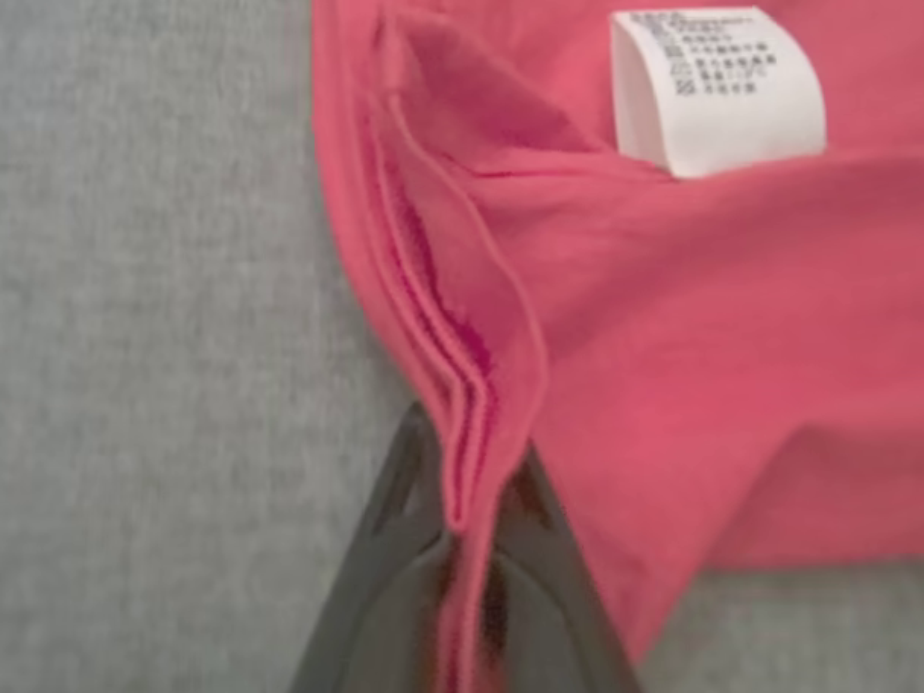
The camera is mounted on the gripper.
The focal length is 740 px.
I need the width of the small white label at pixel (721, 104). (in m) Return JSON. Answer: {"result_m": 0.032}
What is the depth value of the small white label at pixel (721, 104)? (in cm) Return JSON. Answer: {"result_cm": 11.1}
